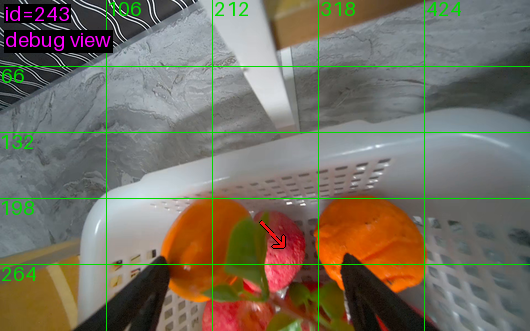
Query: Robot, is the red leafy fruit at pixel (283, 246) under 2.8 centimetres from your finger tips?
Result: No.
